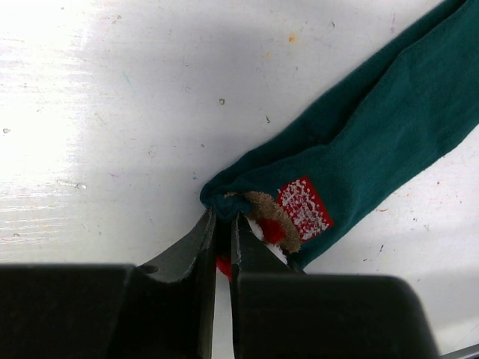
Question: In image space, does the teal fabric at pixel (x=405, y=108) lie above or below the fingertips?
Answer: above

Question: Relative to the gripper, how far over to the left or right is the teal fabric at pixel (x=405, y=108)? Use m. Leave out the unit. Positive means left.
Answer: -0.099

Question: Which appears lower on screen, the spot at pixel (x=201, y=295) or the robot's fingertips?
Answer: the spot at pixel (x=201, y=295)

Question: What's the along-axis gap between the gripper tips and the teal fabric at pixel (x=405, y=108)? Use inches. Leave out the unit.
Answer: 2.2

